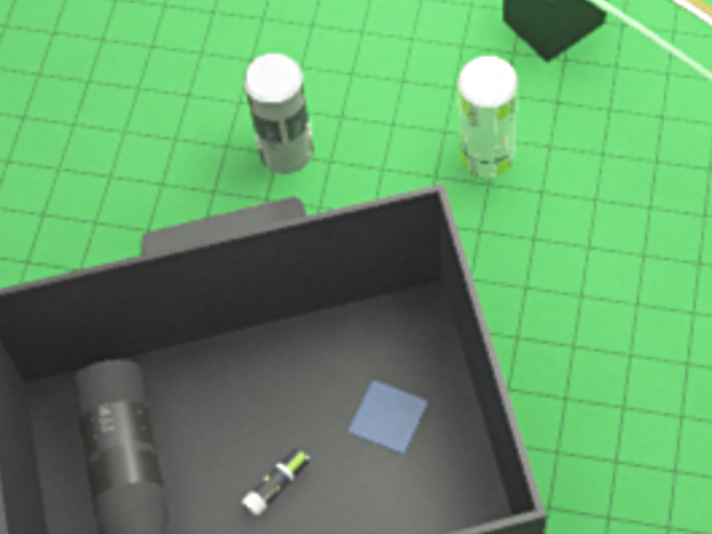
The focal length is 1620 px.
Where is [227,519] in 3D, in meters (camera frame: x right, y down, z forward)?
(-0.110, 0.217, 1.409)

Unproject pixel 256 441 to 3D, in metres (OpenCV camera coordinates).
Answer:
(-0.087, 0.154, 1.440)

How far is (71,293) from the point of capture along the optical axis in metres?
1.360

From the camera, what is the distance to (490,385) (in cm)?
132.3

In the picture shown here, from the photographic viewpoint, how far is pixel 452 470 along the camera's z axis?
1415 millimetres

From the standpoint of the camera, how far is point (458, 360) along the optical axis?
1463 mm

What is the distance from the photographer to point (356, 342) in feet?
4.849

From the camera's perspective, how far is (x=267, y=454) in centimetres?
143.4

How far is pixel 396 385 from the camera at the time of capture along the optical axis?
1456 millimetres

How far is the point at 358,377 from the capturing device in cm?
146.2

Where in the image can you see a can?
(278, 114)

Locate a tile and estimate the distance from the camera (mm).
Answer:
[388,417], 1439 mm
